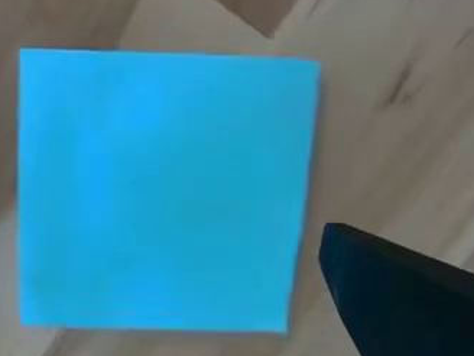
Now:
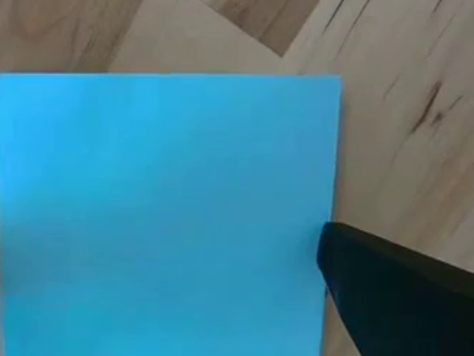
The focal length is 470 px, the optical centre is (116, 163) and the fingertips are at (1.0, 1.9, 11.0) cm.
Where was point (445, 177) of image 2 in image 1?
[411, 152]
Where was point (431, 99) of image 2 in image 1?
[400, 82]
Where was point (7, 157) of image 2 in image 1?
[29, 123]
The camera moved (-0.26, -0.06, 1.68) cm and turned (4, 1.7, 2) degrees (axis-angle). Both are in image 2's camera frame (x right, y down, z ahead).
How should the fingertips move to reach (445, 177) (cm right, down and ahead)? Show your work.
Match in image 1: (411, 152)
Lens distortion: small
With the camera's turn undone = (411, 152) rotated by (-4, -1.7, -2) degrees = (392, 175)
Parallax in x = 392 - 445 = -53 px
Pixels from centre = 392 - 116 = 276 px
Depth = (focal length · move right - pixels from centre · move ahead) / parallax = (470 · (-0.26) - 276 · 1.68) / (-53) = (-122.2 - 463.68) / (-53) = -585.88 / (-53) = 11.1 cm
Right of the camera = (x - centre x) · depth / focal length = (445 - 116) · 11.1 / 470 = 7.8 cm
Down from the camera = (y - centre y) · depth / focal length = (177 - 163) · 11.1 / 470 = 0.3 cm
From the fingertips = (right, down, depth) - fingertips = (7.8, 0.3, 11.1) - (1.0, 1.9, 11.0) = (6.8, -1.6, 0.1) cm
Between the fingers? no
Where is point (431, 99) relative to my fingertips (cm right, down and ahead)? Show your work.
Match in image 1: (400, 82)
Lens distortion: small
With the camera's turn undone = (400, 82) rotated by (-4, -1.7, -2) degrees = (376, 107)
Parallax in x = 376 - 431 = -55 px
Pixels from centre = 376 - 116 = 260 px
Depth = (focal length · move right - pixels from centre · move ahead) / parallax = (470 · (-0.26) - 260 · 1.68) / (-55) = (-122.2 - 436.8) / (-55) = -559 / (-55) = 10.2 cm
Right of the camera = (x - centre x) · depth / focal length = (431 - 116) · 10.2 / 470 = 6.8 cm
Down from the camera = (y - centre y) · depth / focal length = (99 - 163) · 10.2 / 470 = -1.4 cm
From the fingertips = (right, down, depth) - fingertips = (6.8, -1.4, 10.2) - (1.0, 1.9, 11.0) = (5.8, -3.3, -0.8) cm
Between the fingers? no
